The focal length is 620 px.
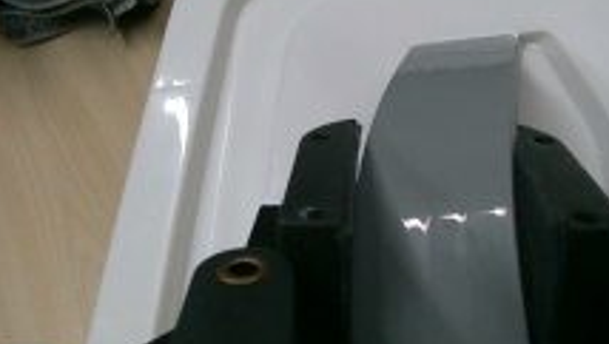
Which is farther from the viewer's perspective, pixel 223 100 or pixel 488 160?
pixel 223 100

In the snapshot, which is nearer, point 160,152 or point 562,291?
point 562,291

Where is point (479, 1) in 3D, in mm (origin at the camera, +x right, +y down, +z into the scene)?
(46, -45, 156)

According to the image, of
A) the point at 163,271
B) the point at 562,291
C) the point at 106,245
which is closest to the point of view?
the point at 562,291

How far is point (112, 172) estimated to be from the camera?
1.327 feet

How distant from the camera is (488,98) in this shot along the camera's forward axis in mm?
89

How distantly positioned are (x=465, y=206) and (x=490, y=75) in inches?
1.01

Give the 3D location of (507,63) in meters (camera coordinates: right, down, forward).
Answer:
(0.033, -0.017, 0.095)

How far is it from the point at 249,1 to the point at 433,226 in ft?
0.38

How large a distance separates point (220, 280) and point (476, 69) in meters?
0.05

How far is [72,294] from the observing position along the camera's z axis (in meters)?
0.36

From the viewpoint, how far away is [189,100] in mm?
154

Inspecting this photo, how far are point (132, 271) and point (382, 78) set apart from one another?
7.2 cm

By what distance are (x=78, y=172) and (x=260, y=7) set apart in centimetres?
27.4

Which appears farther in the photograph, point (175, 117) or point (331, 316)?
point (175, 117)

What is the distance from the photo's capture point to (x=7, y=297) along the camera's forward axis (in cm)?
36.5

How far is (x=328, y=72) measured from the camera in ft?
0.52

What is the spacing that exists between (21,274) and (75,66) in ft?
0.55

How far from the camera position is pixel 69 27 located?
49.3 cm

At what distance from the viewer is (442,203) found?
0.08 metres

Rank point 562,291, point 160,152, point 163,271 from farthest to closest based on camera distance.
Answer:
1. point 160,152
2. point 163,271
3. point 562,291

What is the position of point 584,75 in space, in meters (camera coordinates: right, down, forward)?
(0.063, -0.021, 0.131)

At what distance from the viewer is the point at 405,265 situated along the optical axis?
7.6cm
